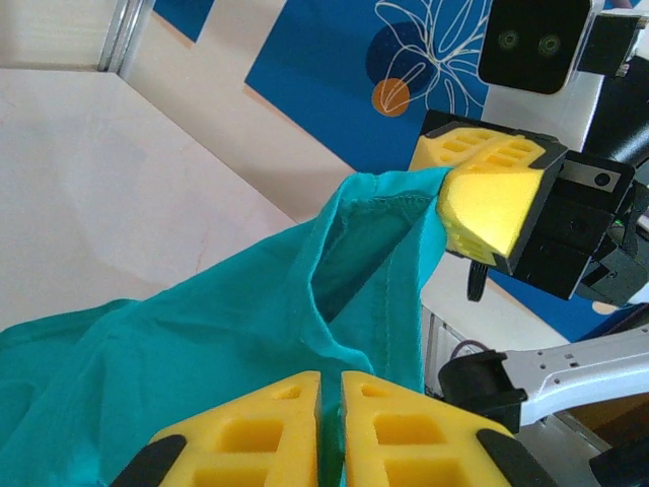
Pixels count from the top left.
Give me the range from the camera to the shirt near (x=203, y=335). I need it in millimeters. Estimated at 144mm.
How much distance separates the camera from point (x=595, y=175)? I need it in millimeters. It's roughly 181mm from the lens.
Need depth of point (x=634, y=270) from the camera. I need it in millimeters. 266mm or so.
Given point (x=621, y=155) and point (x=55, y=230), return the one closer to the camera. Point (x=621, y=155) is in front.
